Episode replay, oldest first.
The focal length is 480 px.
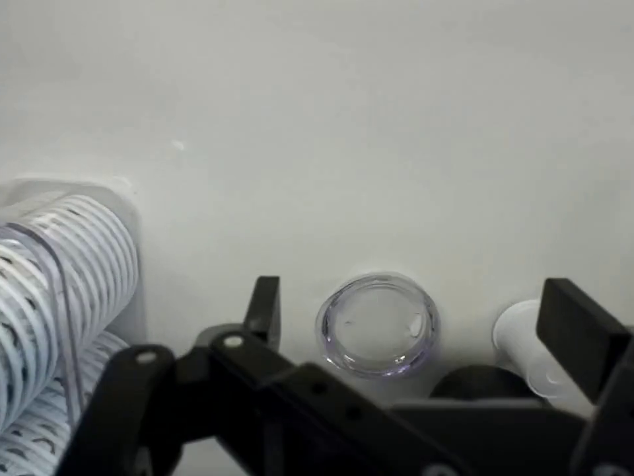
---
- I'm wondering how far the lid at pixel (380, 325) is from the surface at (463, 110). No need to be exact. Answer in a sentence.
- The vector from the surface at (463, 110) to the lid at pixel (380, 325) has a length of 15 cm.
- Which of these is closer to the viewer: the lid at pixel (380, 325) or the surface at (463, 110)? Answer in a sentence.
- Out of the lid at pixel (380, 325) and the surface at (463, 110), closest to the camera is the surface at (463, 110).
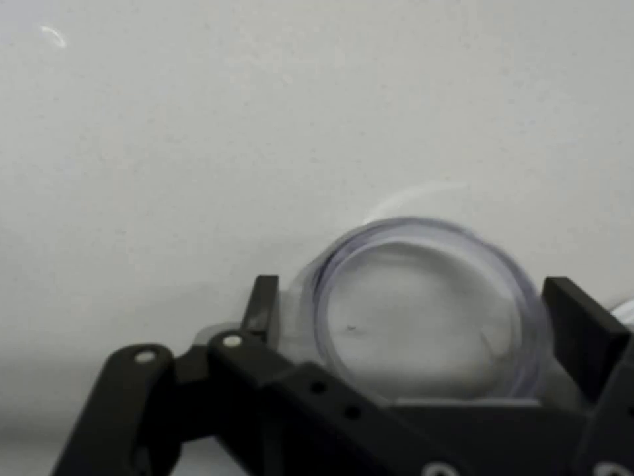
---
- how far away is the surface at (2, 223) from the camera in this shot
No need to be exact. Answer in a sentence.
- The camera is separated from the surface at (2, 223) by 16 cm.
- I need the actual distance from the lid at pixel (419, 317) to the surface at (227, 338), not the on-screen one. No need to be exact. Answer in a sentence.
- Measured point to point, the lid at pixel (419, 317) and the surface at (227, 338) are 8 cm apart.
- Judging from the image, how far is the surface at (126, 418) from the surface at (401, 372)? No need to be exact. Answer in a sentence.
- The vector from the surface at (126, 418) to the surface at (401, 372) has a length of 11 cm.
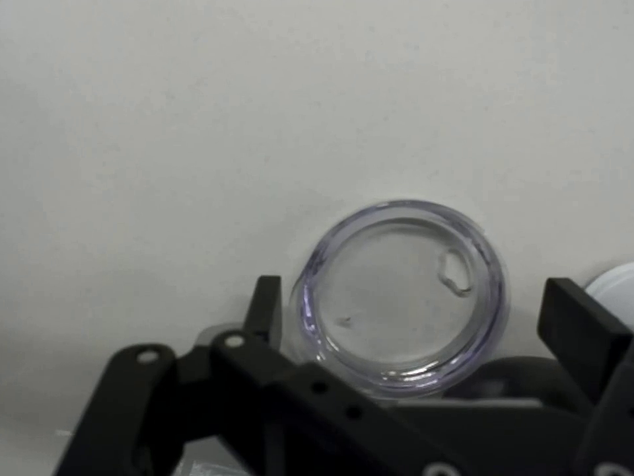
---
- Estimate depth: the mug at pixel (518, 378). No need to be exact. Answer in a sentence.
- The distance between the lens and the mug at pixel (518, 378) is 18 cm.
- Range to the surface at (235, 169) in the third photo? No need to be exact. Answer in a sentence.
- Seen from the camera, the surface at (235, 169) in the third photo lies at a depth of 18 cm.
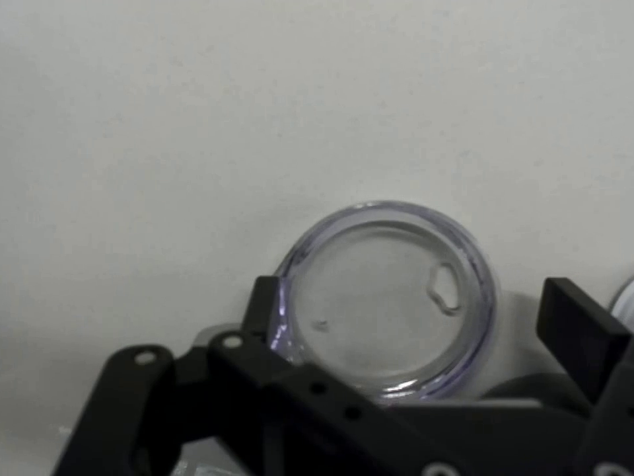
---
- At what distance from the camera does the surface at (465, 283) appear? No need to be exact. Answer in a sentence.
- In camera coordinates, the surface at (465, 283) has a depth of 17 cm.
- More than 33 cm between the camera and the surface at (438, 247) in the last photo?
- Nope.
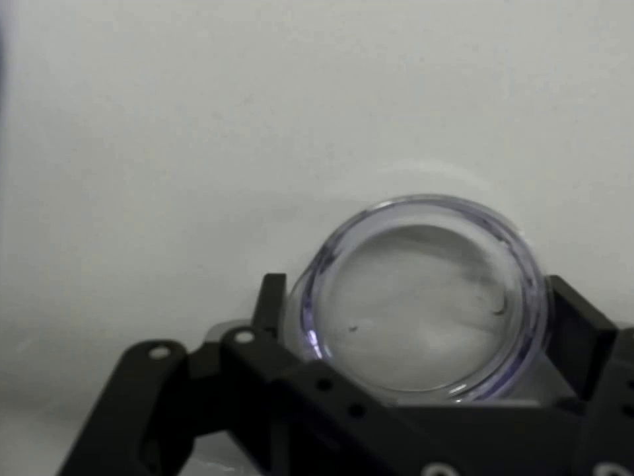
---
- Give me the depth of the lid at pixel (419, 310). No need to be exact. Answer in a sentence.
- The camera is separated from the lid at pixel (419, 310) by 17 cm.
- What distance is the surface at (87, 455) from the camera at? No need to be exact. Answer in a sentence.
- From the viewpoint of this photo, the surface at (87, 455) is 8 cm away.
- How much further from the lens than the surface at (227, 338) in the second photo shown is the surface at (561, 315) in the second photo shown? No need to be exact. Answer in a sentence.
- With the surface at (227, 338) in the second photo shown set to zero depth, the surface at (561, 315) in the second photo shown sits at 3 cm.
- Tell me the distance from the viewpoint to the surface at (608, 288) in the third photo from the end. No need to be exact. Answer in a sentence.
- Along the camera's viewing axis, the surface at (608, 288) in the third photo from the end is 18 cm out.
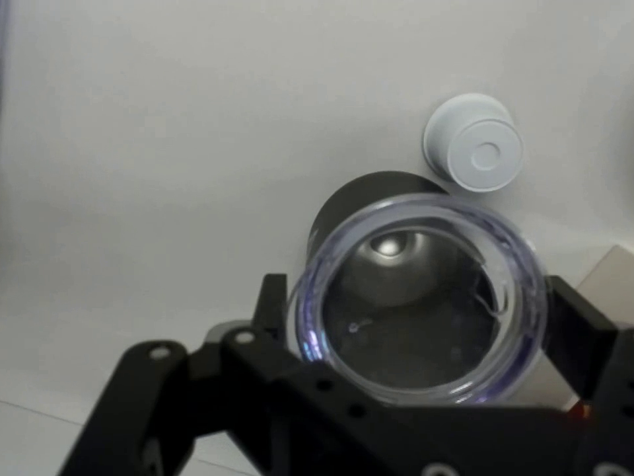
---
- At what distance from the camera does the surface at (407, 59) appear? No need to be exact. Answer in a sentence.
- The picture puts the surface at (407, 59) at a depth of 27 cm.
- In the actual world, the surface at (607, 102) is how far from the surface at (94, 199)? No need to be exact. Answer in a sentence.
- The estimated distance from the surface at (94, 199) to the surface at (607, 102) is 31 cm.
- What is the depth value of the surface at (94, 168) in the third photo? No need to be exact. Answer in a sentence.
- The camera sees the surface at (94, 168) in the third photo at a depth of 18 cm.
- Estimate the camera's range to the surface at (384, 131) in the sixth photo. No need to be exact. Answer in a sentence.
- Relative to the camera, the surface at (384, 131) in the sixth photo sits at a depth of 28 cm.
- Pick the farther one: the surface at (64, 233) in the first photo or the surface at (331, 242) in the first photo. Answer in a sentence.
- Of the surface at (64, 233) in the first photo and the surface at (331, 242) in the first photo, the more distant from the viewpoint is the surface at (331, 242) in the first photo.
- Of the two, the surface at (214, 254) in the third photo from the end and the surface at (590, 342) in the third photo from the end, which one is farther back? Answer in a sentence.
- Looking at the surface at (214, 254) in the third photo from the end and the surface at (590, 342) in the third photo from the end, the one further back is the surface at (214, 254) in the third photo from the end.
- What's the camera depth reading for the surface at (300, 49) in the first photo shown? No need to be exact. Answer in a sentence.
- Measured from the camera, the surface at (300, 49) in the first photo shown is 28 cm away.
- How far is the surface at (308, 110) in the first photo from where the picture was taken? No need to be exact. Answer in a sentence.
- The picture puts the surface at (308, 110) in the first photo at a depth of 29 cm.
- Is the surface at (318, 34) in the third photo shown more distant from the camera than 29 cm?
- Nope.
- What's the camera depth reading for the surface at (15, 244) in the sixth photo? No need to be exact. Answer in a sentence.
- Relative to the camera, the surface at (15, 244) in the sixth photo sits at a depth of 32 cm.
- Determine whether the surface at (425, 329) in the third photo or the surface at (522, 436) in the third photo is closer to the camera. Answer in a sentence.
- Of the two, the surface at (425, 329) in the third photo and the surface at (522, 436) in the third photo, the one nearest the camera is the surface at (522, 436) in the third photo.
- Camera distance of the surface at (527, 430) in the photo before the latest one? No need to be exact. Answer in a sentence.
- From where the picture was taken, the surface at (527, 430) in the photo before the latest one is about 9 cm away.
